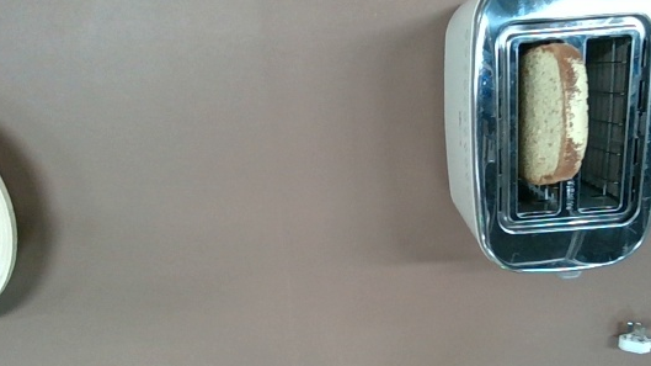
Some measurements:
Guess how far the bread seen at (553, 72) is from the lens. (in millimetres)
348 mm

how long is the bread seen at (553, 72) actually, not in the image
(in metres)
0.103 m

